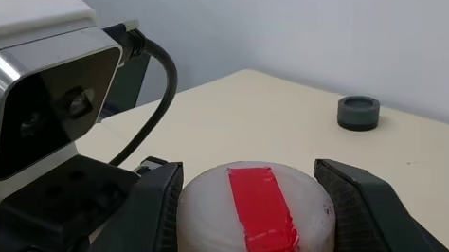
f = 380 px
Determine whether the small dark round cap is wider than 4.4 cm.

yes

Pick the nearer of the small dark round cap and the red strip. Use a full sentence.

Looking at the small dark round cap and the red strip, the camera sits closer to the red strip.

